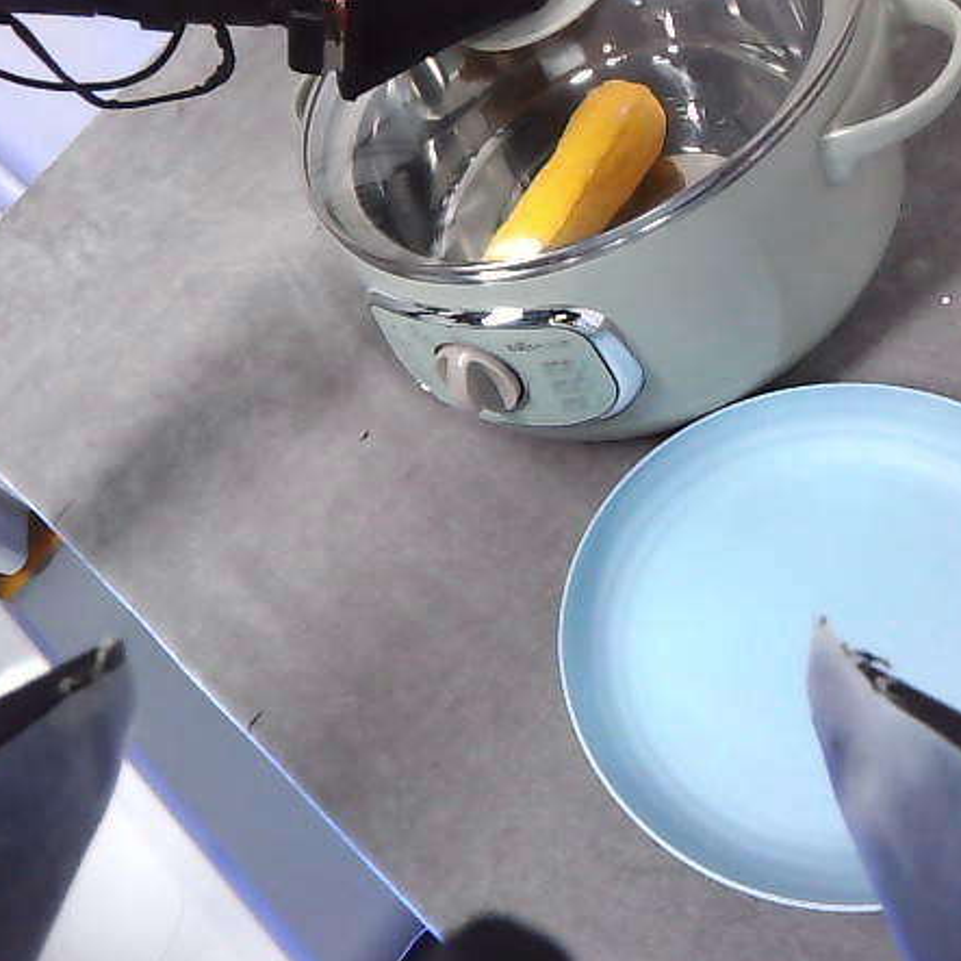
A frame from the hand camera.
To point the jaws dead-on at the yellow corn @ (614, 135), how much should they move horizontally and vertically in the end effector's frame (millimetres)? Right by 61 millimetres and up by 57 millimetres
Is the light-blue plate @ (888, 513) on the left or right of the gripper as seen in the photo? Right
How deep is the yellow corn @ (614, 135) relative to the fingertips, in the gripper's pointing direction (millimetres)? 348 millimetres
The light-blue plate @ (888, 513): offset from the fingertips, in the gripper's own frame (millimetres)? Right by 162 millimetres, down by 81 millimetres and forward by 241 millimetres
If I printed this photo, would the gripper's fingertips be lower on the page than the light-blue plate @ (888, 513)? Yes
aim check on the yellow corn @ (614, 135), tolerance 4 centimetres No
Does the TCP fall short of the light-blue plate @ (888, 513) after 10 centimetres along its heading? Yes
